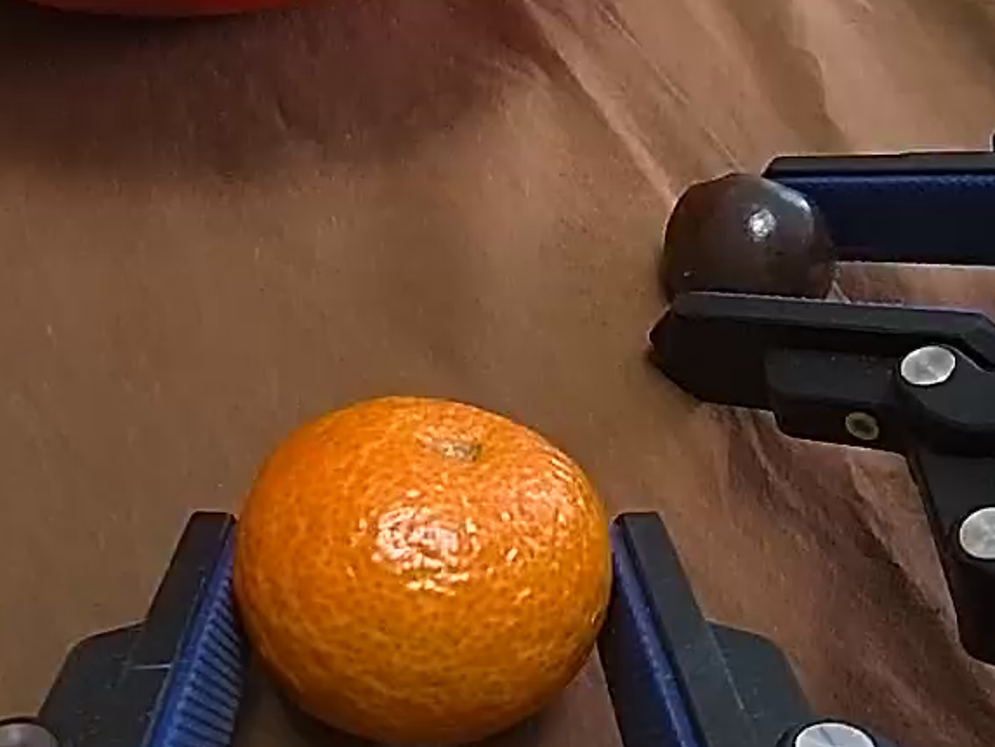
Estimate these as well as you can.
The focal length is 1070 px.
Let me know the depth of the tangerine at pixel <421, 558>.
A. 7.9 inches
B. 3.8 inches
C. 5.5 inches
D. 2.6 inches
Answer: B
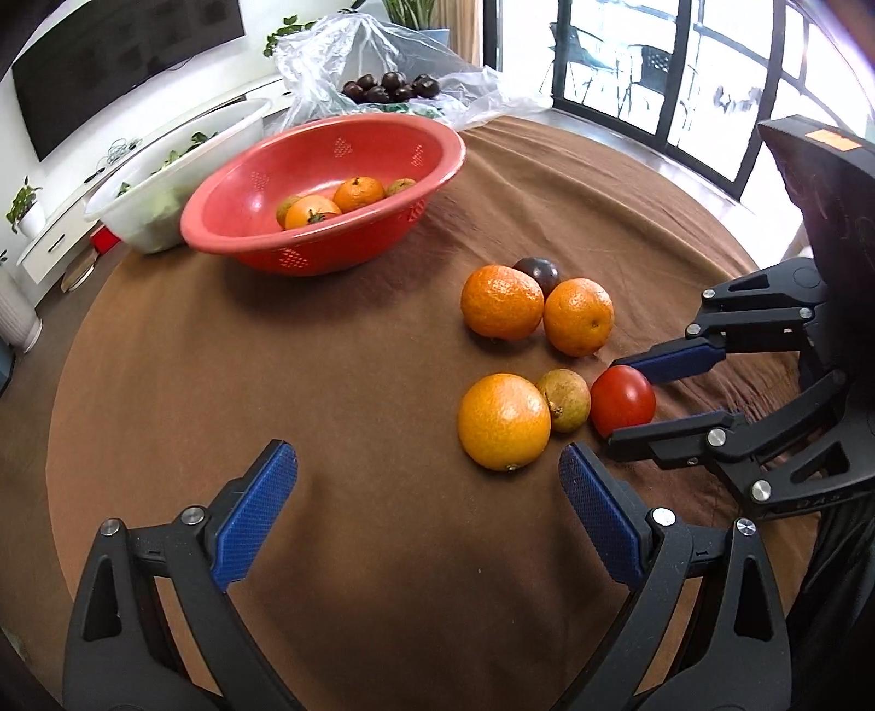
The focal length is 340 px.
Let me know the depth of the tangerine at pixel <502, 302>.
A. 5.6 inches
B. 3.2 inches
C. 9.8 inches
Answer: A
